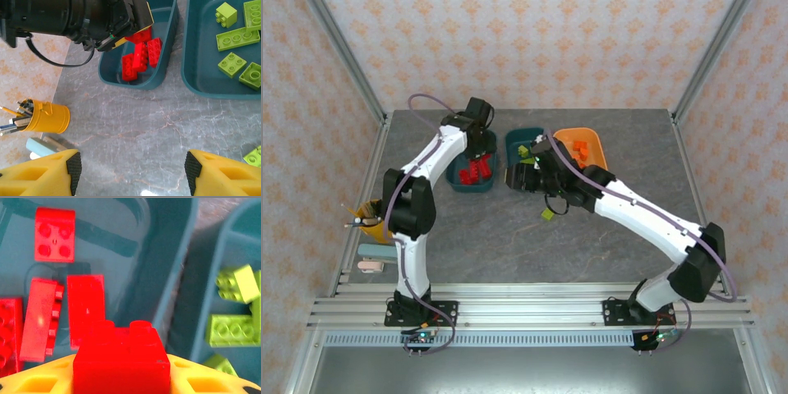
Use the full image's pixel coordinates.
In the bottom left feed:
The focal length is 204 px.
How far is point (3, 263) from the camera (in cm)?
17.9
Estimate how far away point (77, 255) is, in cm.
19.1
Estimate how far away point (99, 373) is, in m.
0.064
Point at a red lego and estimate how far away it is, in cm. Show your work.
Position in the image: (121, 368)
Edge pixels: (73, 366), (170, 366)
Apparent span = 170 - 73 = 97 px
Real span ~ 3.1 cm
Depth = focal length * real span / apparent span = 204 * 3.1 / 97 = 6.5 cm
